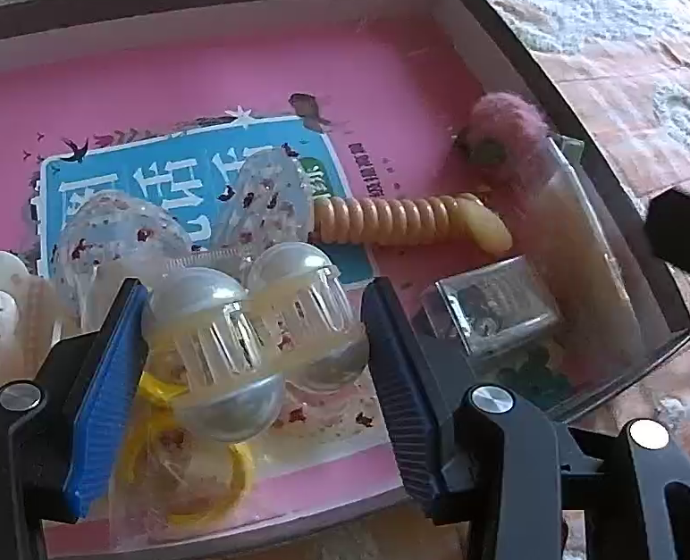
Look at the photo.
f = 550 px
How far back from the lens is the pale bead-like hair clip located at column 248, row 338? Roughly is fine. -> The pale bead-like hair clip located at column 248, row 338 sits about 0.10 m away.
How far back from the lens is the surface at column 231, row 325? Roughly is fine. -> The surface at column 231, row 325 sits about 0.10 m away.
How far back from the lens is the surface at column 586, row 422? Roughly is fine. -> The surface at column 586, row 422 sits about 0.20 m away.
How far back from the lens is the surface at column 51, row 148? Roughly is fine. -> The surface at column 51, row 148 sits about 0.20 m away.
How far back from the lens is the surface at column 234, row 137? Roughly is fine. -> The surface at column 234, row 137 sits about 0.22 m away.
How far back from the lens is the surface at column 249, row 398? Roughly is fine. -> The surface at column 249, row 398 sits about 0.10 m away.
